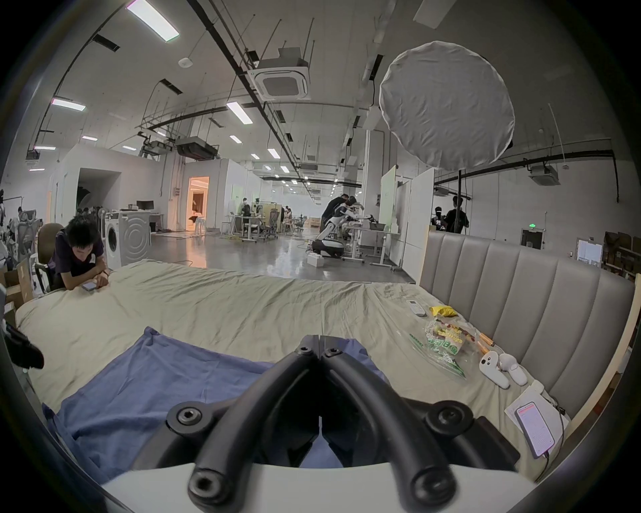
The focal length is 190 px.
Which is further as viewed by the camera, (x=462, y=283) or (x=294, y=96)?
(x=294, y=96)

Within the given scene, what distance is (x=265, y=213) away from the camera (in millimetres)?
6368

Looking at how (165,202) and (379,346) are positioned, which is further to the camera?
(165,202)

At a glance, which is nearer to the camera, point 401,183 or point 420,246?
point 420,246

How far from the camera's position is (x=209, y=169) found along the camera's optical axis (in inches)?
241.11

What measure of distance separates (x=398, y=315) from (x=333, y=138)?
793.9cm

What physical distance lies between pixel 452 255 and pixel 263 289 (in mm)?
922

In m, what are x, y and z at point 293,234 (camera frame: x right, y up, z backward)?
(-1.014, 0.841, -6.994)

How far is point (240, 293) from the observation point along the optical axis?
2.532 feet

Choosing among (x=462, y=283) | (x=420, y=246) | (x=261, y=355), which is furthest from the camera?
(x=420, y=246)

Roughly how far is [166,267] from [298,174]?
7.12 meters

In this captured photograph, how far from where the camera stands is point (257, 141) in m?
6.53

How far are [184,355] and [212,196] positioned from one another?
7.58 m

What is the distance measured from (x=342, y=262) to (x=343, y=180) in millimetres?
4536

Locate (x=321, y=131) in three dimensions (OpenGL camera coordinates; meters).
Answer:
(0.022, 4.986, -6.515)

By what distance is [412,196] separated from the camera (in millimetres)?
3102

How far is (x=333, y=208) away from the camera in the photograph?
4.26 metres

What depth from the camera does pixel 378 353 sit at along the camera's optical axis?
0.47 metres

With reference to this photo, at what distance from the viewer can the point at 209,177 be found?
6187 millimetres

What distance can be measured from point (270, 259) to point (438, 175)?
9016mm

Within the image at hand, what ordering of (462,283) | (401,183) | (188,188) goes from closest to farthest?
(462,283) → (401,183) → (188,188)

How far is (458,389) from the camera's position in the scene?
29.7 centimetres

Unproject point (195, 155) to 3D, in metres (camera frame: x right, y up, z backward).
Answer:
(-4.673, 3.789, -5.423)
